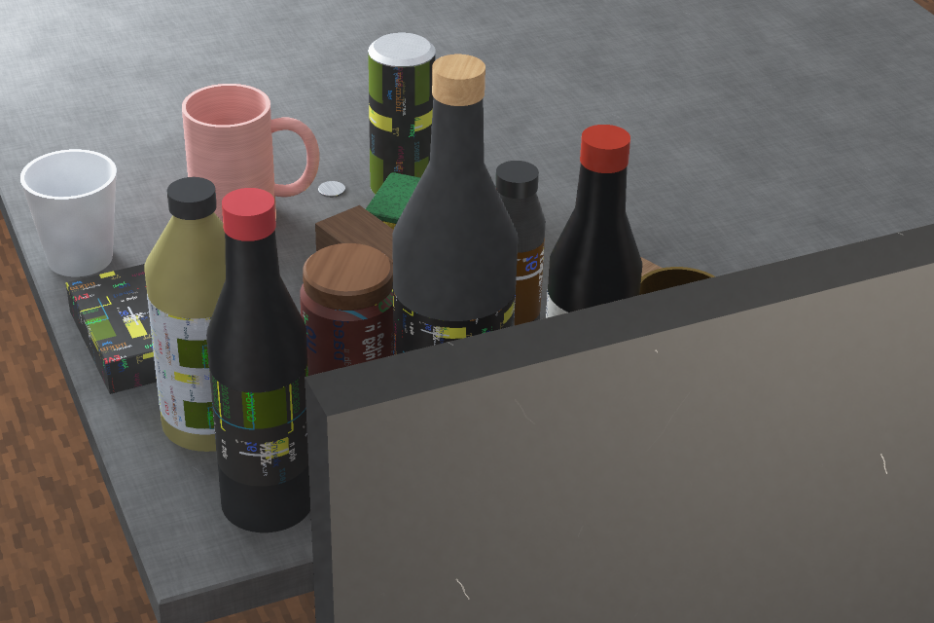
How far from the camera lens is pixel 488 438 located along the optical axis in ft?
1.73

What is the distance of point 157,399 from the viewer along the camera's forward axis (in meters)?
1.18

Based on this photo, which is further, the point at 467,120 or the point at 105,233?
the point at 105,233

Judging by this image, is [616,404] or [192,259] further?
[192,259]

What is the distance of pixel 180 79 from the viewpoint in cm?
155.6

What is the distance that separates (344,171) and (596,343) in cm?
92.7

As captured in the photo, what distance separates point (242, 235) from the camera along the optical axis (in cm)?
96.1

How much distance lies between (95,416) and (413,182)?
1.081 feet

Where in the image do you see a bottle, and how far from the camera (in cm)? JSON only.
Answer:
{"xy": [186, 310], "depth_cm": 107.0}

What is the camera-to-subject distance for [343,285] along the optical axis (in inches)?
41.92

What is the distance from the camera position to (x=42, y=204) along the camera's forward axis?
1254mm

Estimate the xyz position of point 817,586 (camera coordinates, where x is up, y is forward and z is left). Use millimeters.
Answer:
(-105, 643, -134)

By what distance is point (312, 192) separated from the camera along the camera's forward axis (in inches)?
55.32

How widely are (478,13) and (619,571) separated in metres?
1.16

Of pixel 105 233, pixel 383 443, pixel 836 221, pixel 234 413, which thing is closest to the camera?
pixel 383 443

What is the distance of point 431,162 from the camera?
0.98 metres

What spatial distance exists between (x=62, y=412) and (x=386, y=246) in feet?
4.53

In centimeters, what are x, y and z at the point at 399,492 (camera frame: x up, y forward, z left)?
(-5.6, 52.4, 2.1)
